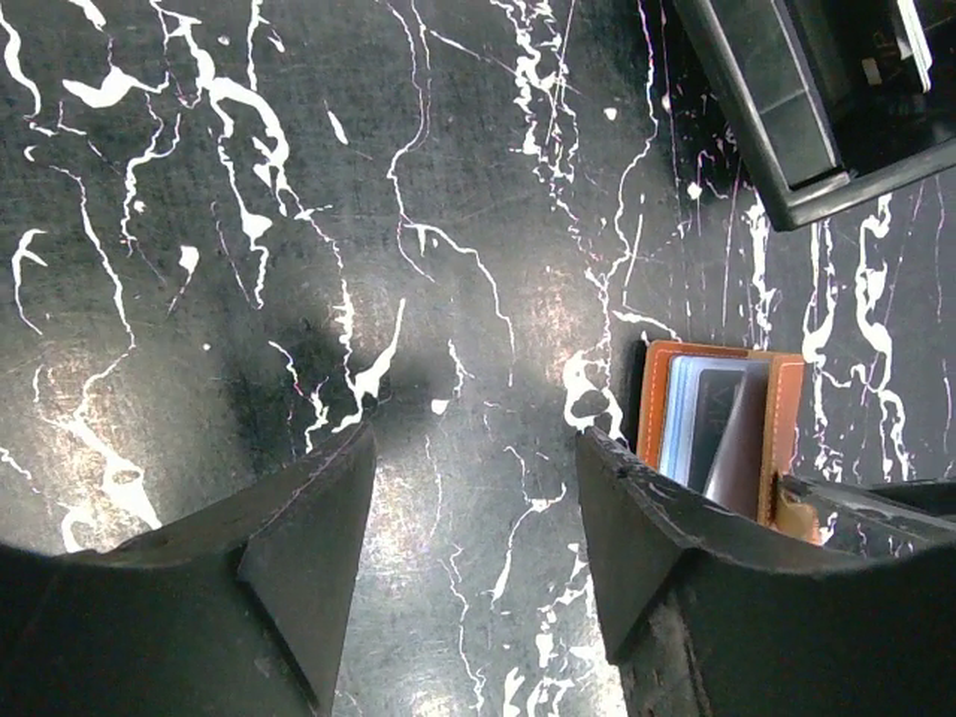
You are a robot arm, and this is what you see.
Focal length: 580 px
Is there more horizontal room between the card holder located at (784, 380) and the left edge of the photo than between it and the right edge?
yes
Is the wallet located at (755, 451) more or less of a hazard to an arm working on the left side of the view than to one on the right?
less
